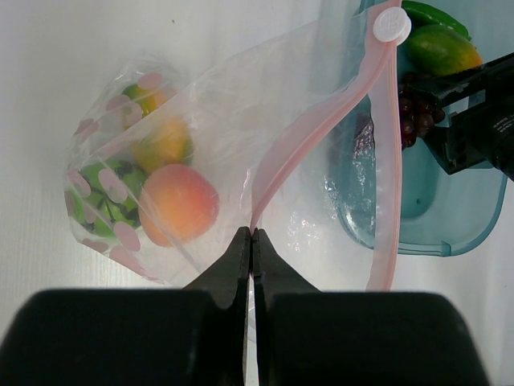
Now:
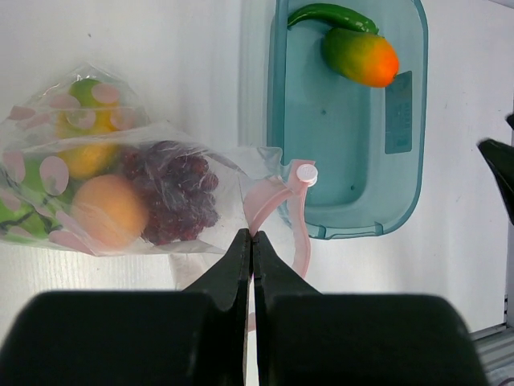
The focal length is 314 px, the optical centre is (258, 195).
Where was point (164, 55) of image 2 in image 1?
[239, 49]
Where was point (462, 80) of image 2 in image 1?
out of view
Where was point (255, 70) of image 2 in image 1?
[328, 69]
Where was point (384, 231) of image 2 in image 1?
[452, 252]
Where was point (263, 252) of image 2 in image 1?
on the gripper
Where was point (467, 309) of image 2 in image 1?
out of view
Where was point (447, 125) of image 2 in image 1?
out of view
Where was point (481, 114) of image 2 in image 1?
out of view
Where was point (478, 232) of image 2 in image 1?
out of view
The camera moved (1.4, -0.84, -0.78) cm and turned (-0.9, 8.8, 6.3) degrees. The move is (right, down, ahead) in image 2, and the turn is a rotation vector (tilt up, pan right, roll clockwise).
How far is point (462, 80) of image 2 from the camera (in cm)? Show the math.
In image 1: out of view, so can't triangulate
Depth: about 61.9 cm
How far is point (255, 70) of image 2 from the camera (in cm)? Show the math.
In image 1: (328, 69)
Lens distortion: small
Corrected for the turn = (328, 69) rotated by (0.9, -8.8, -6.3) degrees = (265, 61)
Shift in x = 265 - 255 = 10 px
Pixels from centre = 265 - 258 = 7 px
Depth = (focal length * move right - pixels from centre * move ahead) / shift = (314 * 1.4 - 7 * (-0.78)) / 10 = (439.6 - (-5.46)) / 10 = 445.06 / 10 = 44.5 cm
